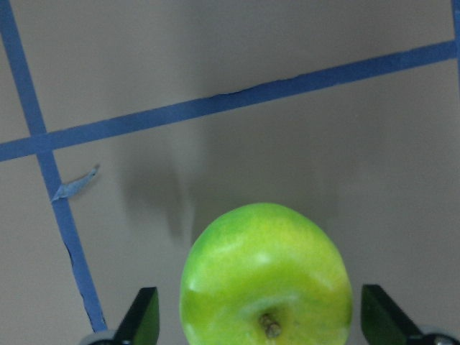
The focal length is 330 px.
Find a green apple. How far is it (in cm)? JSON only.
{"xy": [266, 280], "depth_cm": 14.1}
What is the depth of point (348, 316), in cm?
15.1
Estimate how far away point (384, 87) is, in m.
0.176
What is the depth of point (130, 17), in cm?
17.0
